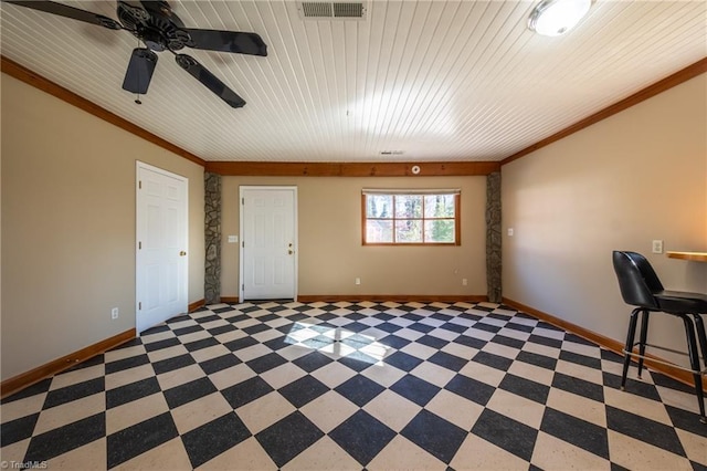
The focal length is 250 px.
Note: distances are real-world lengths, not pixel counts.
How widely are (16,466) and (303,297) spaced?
3214 millimetres

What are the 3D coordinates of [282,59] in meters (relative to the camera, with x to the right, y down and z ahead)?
(-0.53, -1.31, 1.82)

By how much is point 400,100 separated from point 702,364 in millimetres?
3271

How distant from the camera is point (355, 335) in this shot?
2896 millimetres

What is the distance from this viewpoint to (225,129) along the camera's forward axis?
303 cm

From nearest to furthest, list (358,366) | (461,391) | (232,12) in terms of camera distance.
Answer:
(232,12) < (461,391) < (358,366)

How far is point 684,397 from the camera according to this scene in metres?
1.79

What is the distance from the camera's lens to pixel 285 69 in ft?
6.32

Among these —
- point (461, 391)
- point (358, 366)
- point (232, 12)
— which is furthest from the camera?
point (358, 366)

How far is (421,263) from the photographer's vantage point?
4.39 m

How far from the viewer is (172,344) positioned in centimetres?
268

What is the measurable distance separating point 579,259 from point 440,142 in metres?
2.22

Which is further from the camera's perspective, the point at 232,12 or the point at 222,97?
the point at 222,97

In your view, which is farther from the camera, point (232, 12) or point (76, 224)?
point (76, 224)

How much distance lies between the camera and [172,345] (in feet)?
8.71

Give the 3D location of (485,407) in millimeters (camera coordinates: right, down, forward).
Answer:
(924, 1202, 1716)

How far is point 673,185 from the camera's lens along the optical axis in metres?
2.08

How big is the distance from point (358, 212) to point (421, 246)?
1278mm

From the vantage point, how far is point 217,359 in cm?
234

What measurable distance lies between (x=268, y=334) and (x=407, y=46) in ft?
10.2

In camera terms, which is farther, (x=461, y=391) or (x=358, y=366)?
(x=358, y=366)

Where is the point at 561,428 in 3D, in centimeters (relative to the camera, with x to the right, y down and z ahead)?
(130, 120, 153)

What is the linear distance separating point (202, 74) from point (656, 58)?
10.8 feet
